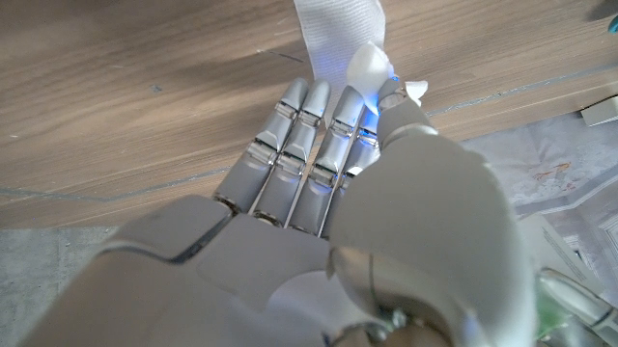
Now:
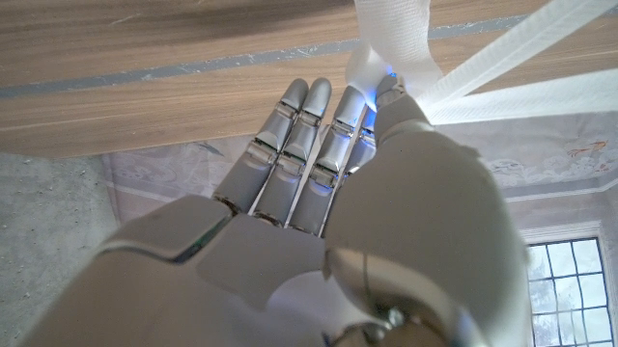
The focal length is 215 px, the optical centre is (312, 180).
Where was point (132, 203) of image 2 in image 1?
hidden
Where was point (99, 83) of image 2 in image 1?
[165, 188]
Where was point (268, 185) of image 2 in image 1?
moved
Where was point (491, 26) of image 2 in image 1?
hidden
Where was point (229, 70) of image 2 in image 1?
hidden
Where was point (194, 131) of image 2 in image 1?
hidden
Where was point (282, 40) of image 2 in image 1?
hidden
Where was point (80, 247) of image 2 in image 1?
hidden
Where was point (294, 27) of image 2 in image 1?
hidden
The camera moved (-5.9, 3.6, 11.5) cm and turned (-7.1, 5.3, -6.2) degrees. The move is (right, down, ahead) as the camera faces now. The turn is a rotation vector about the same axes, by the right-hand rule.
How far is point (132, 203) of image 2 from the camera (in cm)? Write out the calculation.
In image 1: hidden, so can't triangulate
Estimated depth ≈ 47.3 cm
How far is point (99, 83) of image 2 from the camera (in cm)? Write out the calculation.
In image 1: (165, 188)
Lens distortion: small, but non-square pixels can throw off triangulation
Estimated depth ≈ 23.3 cm
